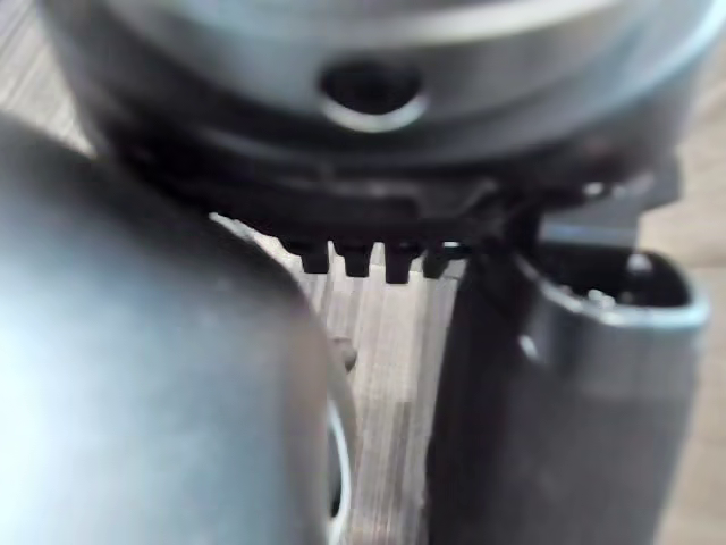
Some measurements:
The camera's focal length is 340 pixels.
depth of the spot at pixel (238, 224)
(a) 87 millimetres
(b) 45 millimetres
(c) 329 millimetres
(d) 170 millimetres
Answer: (a)
Looking at this photo, what's the depth of the spot at pixel (330, 201)?
(a) 269 millimetres
(b) 62 millimetres
(c) 30 millimetres
(d) 129 millimetres
Answer: (b)
Work out how far the spot at pixel (503, 429) is from the spot at pixel (313, 184).
(a) 51 millimetres
(b) 25 millimetres
(c) 103 millimetres
Answer: (a)
What's the distance from my viewpoint to the spot at pixel (229, 469)?
(a) 123 millimetres
(b) 240 millimetres
(c) 63 millimetres
Answer: (c)
